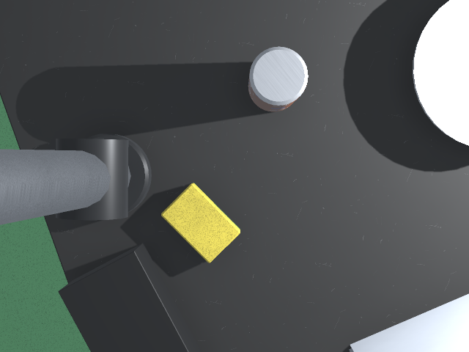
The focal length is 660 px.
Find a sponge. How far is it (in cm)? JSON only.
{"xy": [201, 222], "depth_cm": 84.2}
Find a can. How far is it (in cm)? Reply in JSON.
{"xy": [277, 78], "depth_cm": 74.2}
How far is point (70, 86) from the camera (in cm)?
86.6
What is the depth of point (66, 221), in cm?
87.2
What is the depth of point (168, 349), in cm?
80.2
